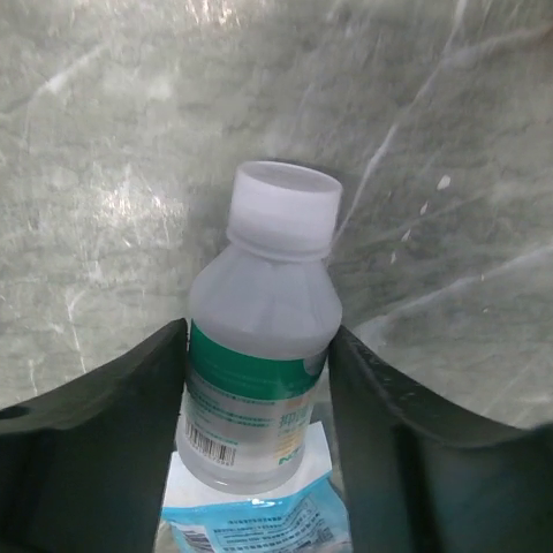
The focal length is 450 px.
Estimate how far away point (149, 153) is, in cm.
14.2
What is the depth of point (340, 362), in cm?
11.7
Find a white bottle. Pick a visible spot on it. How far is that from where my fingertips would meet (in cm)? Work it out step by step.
Where the fingertips would meet: pixel (258, 333), depth: about 14.9 cm
White bottle: pixel (266, 308), depth: about 11.9 cm
Ahead = object depth - fingertip depth = 11.9 - 14.9 = -3.0 cm
Right of the fingertips: about 0.3 cm
Down from the fingertips: about -1.0 cm
Straight-line distance = sqrt(ahead^2 + right^2 + down^2) = sqrt((-3.0)^2 + 0.3^2 + (-1.0)^2) = 3.2 cm
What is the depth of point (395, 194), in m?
0.146
